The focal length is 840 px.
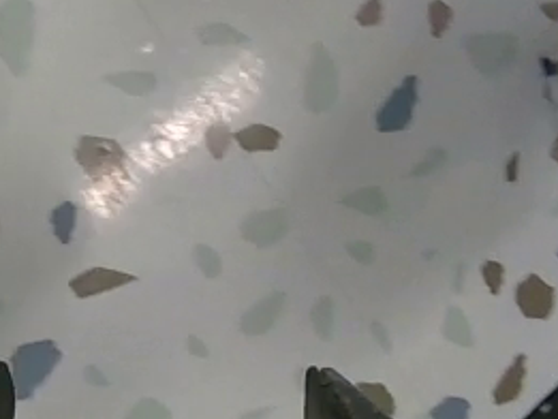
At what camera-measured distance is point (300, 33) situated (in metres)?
0.246

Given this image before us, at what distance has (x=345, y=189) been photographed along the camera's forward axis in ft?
0.854

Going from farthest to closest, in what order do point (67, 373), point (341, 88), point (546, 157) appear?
1. point (546, 157)
2. point (341, 88)
3. point (67, 373)

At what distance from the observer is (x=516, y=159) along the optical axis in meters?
0.286

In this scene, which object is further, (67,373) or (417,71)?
(417,71)

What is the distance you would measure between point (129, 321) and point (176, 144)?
0.173ft

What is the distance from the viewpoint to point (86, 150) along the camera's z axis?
0.224m

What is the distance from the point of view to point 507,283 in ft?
0.961

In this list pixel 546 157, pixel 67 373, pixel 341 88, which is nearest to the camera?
pixel 67 373

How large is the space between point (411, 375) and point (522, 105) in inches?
3.79

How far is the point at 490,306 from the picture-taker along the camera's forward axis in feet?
0.956

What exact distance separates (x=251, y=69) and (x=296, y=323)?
0.079 metres

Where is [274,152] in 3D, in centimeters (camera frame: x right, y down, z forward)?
(-0.2, -1.7, 24.8)

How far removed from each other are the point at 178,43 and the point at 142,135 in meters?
0.027

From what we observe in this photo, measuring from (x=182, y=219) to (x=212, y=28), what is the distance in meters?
0.054

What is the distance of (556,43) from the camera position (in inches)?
11.24

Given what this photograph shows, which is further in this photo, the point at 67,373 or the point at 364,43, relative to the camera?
the point at 364,43

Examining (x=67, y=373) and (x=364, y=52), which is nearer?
(x=67, y=373)

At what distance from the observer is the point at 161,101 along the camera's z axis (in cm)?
23.1

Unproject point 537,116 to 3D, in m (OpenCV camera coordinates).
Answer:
(0.085, -0.031, 0.287)

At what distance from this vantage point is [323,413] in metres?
0.123

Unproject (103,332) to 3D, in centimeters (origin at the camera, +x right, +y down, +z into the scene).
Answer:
(-5.0, 3.5, 23.4)

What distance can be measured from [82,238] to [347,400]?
0.128 meters
